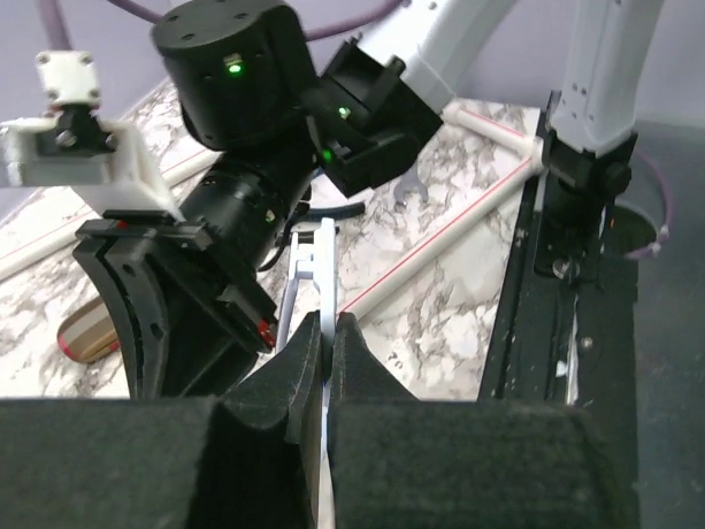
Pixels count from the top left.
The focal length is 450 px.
1. What's the extra depth of pixel (475,386) beyond pixel (529,478)? Tell me briefly.
Close to 0.424 m.
2. What's the depth to pixel (91,327)? Tell me briefly.
0.489 m, roughly.
3. What's the depth to pixel (658,289)? Tell me briefly.
Roughly 0.509 m.
4. I need the actual distance from pixel (91,327) to pixel (475,386), not the on-screen one. Tell me briefly.
About 0.415 m apart.
5. Does the camera see pixel (290,413) at a greater distance than pixel (160,9)? (Y/N)
N
6. What is the Euclidean distance between pixel (623,53) and pixel (529,478)? Tell me briefly.
Around 0.449 m.
7. So how far away from us is pixel (623,53) in this picture? Tell me briefly.
That's 0.374 m.
